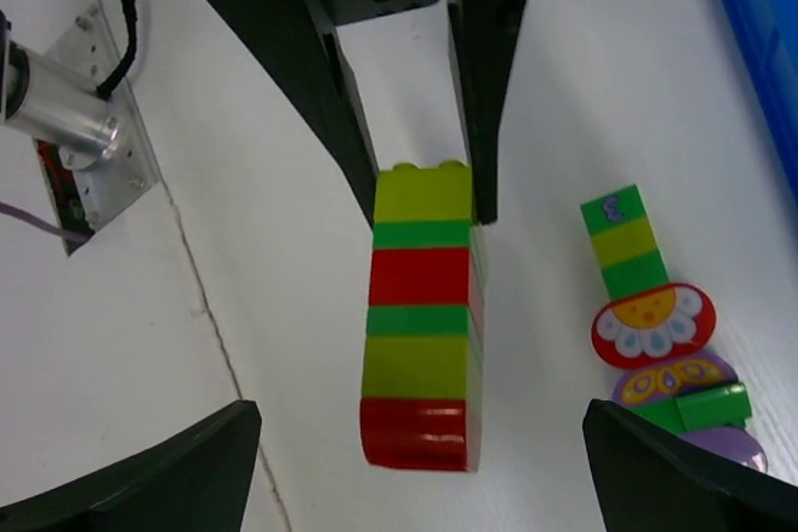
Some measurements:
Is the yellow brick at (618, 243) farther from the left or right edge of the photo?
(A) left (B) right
(A) left
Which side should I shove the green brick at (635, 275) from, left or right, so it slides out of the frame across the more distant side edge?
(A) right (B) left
(A) right
